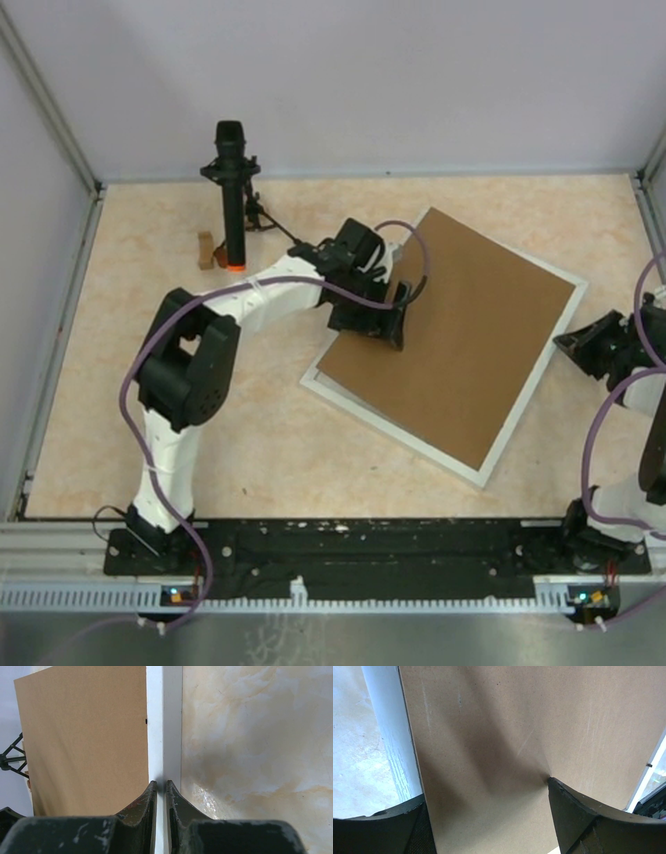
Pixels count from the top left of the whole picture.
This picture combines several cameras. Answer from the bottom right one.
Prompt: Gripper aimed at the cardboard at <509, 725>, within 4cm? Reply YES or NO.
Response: NO.

